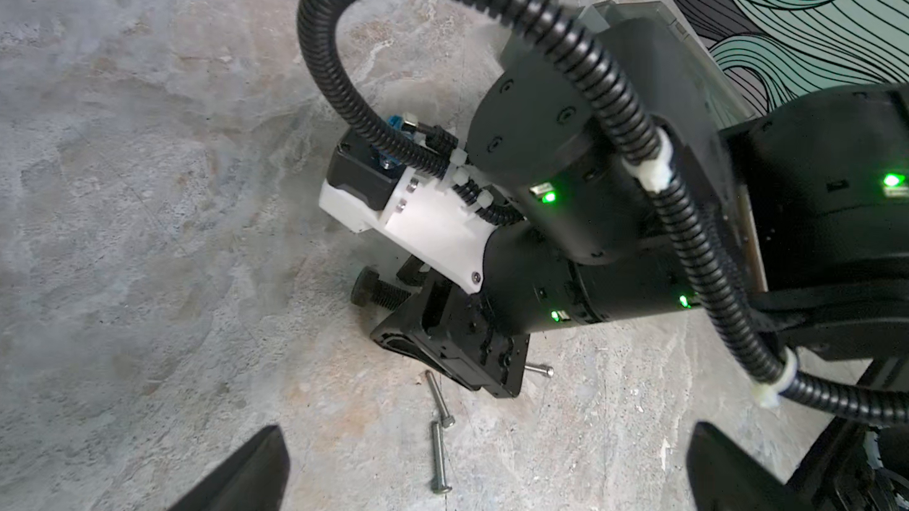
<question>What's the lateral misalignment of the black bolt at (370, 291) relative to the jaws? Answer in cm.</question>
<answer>Left: 8.2 cm</answer>
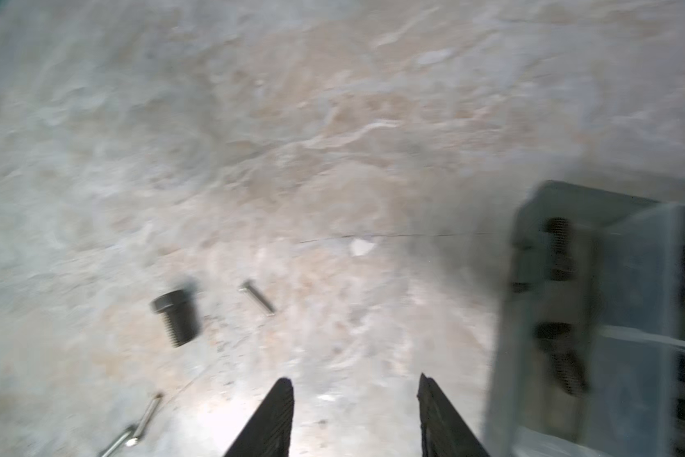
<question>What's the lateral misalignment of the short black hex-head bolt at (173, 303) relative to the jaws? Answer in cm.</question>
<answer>Left: 14.9 cm</answer>
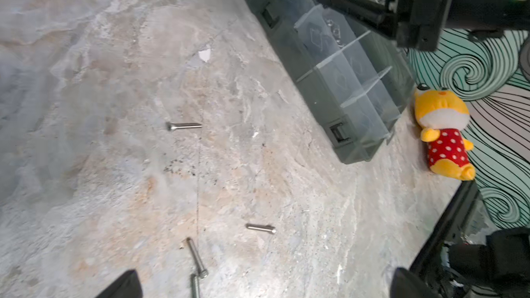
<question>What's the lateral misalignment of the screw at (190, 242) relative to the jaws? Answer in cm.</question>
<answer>Left: 7.4 cm</answer>
